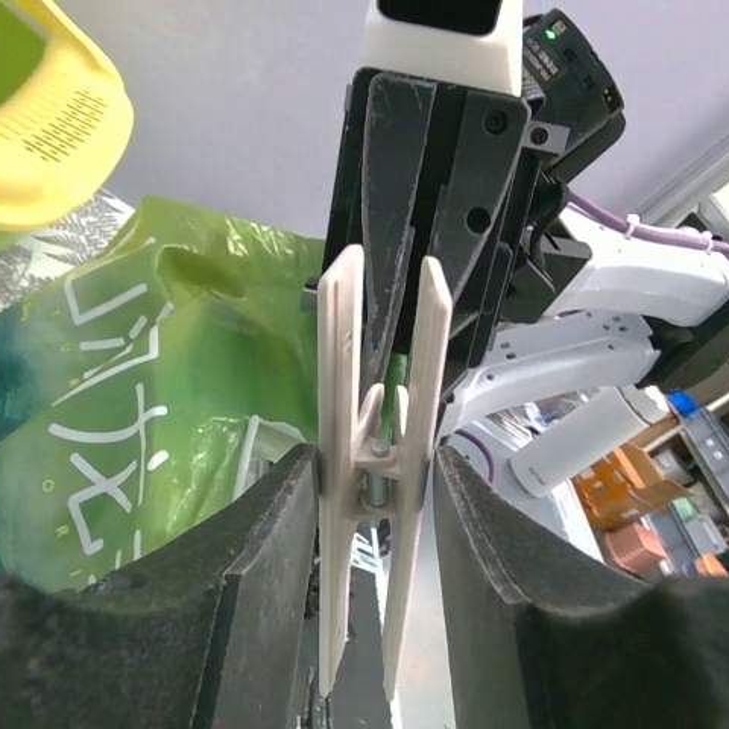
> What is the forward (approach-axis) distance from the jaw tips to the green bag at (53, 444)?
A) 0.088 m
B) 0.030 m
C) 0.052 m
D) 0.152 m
B
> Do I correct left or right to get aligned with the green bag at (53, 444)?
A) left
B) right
A
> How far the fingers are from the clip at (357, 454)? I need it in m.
0.004 m
